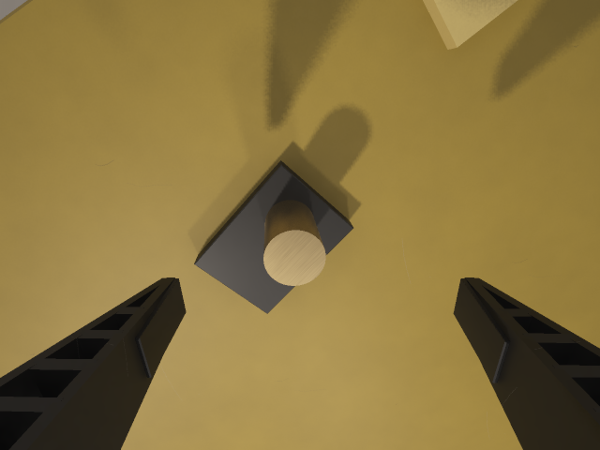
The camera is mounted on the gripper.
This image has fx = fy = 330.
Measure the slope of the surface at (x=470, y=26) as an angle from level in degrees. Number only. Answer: 0
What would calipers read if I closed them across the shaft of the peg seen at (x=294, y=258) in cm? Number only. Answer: 3
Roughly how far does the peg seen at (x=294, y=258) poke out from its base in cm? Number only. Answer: 4
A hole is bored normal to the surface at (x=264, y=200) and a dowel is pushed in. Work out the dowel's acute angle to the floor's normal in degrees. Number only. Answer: 0
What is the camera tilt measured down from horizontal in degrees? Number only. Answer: 68
